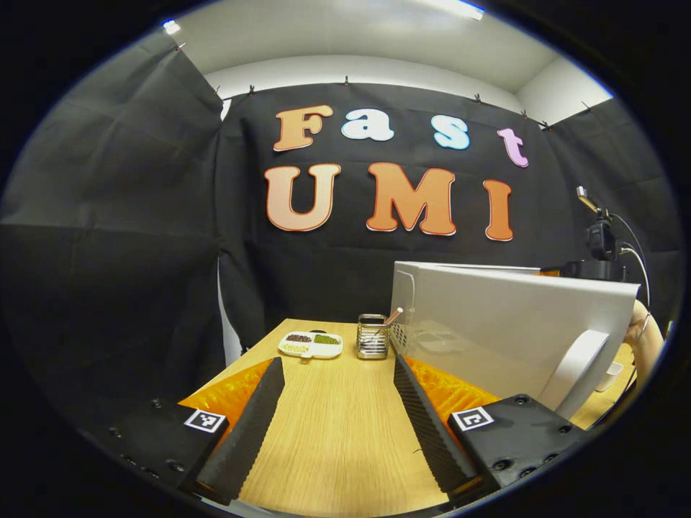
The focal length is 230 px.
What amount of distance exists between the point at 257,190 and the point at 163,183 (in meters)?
0.43

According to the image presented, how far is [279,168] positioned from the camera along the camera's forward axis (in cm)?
87.6

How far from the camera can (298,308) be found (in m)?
0.92

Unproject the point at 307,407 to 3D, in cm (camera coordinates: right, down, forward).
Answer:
(-5.6, 26.7, 29.1)

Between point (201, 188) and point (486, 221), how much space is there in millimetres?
1195

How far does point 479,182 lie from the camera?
85.1 cm

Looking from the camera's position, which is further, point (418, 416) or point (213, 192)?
point (213, 192)

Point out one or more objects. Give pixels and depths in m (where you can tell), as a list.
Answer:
- white sectioned dish (311,345): 0.544 m
- small metal wire holder (373,337)

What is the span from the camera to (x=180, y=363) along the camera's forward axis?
561 mm

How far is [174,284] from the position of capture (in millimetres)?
586

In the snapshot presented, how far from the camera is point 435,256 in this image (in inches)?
34.29

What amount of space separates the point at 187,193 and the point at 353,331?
811 mm

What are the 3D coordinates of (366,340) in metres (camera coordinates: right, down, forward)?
(0.055, 0.233, 0.546)

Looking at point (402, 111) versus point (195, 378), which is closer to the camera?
point (195, 378)

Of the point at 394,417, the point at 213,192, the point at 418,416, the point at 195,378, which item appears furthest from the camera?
the point at 213,192

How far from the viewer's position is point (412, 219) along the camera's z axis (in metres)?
0.87

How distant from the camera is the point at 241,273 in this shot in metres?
0.92

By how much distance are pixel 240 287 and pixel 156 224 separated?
49.4cm
